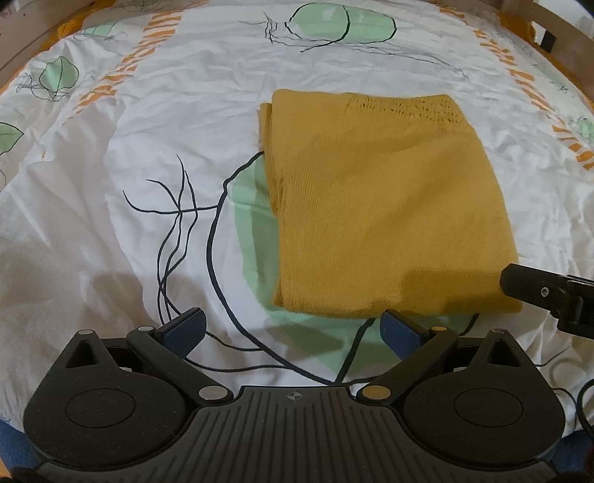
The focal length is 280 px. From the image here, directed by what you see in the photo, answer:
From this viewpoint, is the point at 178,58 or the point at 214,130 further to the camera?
the point at 178,58

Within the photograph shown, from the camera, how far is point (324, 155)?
0.651ft

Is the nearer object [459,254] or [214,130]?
[459,254]

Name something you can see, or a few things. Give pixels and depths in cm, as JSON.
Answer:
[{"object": "mustard-yellow knitted garment", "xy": [386, 208], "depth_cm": 17.6}]

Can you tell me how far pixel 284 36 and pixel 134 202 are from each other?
0.421 metres

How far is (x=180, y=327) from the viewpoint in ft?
0.351

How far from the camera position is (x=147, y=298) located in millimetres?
181

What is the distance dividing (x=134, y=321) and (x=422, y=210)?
0.715ft

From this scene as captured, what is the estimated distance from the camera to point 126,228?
209 millimetres

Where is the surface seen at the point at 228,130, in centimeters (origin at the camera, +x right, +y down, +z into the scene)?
(-6.7, -12.1, 26.2)

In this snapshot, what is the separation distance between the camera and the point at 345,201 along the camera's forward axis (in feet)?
0.579

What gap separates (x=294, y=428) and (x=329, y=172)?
168 millimetres

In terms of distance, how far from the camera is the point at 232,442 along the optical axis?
4.5 cm

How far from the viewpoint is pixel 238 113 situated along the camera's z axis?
279mm

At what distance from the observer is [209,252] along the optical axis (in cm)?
19.7

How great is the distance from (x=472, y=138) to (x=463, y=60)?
35.3 centimetres

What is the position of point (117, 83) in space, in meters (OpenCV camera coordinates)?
(-0.304, -0.284, 0.343)
